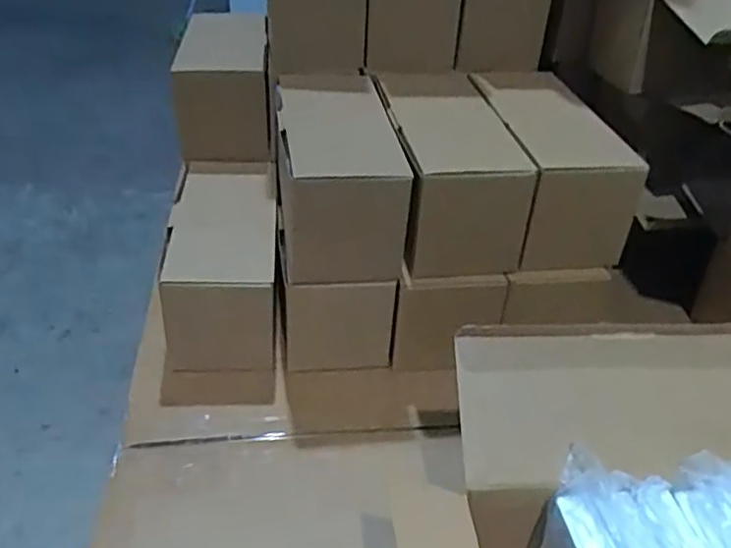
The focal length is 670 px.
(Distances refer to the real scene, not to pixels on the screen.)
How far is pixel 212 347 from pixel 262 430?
88mm

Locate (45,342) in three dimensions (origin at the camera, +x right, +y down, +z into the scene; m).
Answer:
(-0.812, 0.173, 1.711)

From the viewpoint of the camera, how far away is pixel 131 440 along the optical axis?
522 mm

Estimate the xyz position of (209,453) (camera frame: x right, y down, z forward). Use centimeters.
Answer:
(-11.9, 13.7, 51.5)

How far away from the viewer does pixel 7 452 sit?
58.98 inches

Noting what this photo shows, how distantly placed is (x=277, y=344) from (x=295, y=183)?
160 mm

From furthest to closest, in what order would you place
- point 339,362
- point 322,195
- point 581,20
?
point 581,20 > point 339,362 > point 322,195

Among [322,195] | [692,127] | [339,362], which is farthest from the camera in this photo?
[692,127]

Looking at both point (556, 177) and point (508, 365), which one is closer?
point (508, 365)

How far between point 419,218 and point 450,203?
0.027 m

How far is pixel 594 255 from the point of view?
1.873 feet

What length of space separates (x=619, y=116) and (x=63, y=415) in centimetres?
135.5

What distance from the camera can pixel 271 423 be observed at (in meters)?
0.542

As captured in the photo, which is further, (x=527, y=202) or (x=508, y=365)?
(x=527, y=202)

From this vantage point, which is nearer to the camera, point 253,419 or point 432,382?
point 253,419

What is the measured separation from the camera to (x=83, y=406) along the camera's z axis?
1.591m

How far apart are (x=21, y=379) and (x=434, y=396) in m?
1.398

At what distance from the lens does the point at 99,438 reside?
1524mm

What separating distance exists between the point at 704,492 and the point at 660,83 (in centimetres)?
41.9

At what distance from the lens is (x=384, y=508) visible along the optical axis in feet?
1.554

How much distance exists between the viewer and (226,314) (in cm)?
55.5

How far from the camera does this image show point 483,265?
0.563m

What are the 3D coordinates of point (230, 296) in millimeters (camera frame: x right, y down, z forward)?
(-109, 18, 545)
